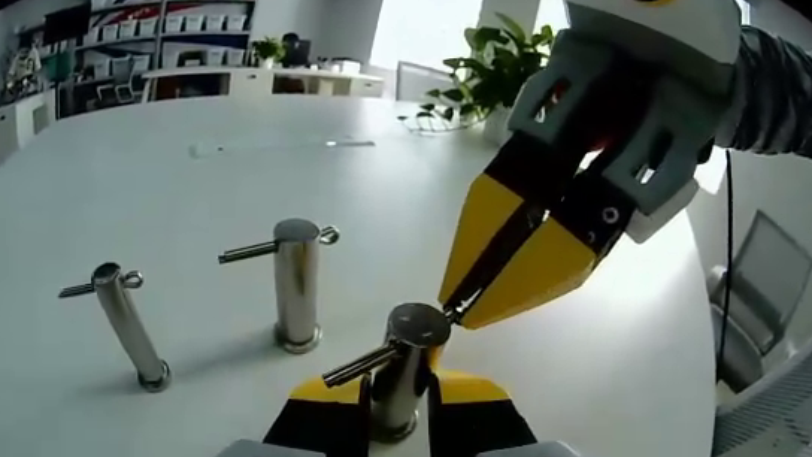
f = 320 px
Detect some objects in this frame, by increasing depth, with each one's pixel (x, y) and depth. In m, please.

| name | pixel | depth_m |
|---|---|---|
| green potted plant | [487, 82] | 0.689 |
| gray mesh chair | [414, 81] | 1.587 |
| white desk | [244, 82] | 2.342 |
| green potted plant | [267, 51] | 2.676 |
| white storage bin | [193, 21] | 3.267 |
| white storage bin | [214, 21] | 3.480 |
| white storage bin | [235, 23] | 3.710 |
| white storage bin | [215, 56] | 3.787 |
| white storage bin | [235, 57] | 3.980 |

